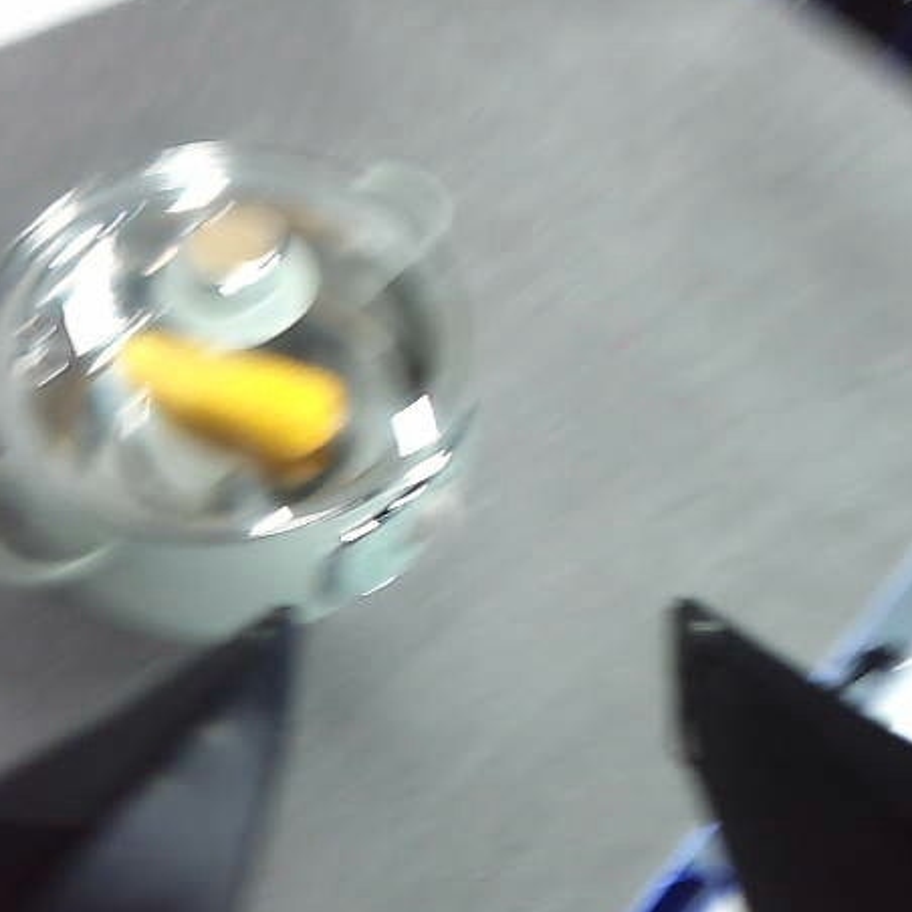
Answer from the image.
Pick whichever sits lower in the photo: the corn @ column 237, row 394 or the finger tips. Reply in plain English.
The finger tips are lower in the photo.
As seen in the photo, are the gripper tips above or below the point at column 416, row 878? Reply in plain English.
In the photo, the gripper tips are above the point at column 416, row 878.
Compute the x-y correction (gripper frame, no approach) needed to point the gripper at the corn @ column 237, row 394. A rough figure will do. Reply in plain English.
Move 132 mm left and 74 mm down.
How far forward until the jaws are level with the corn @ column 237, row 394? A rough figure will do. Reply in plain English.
The corn @ column 237, row 394: 355 mm.
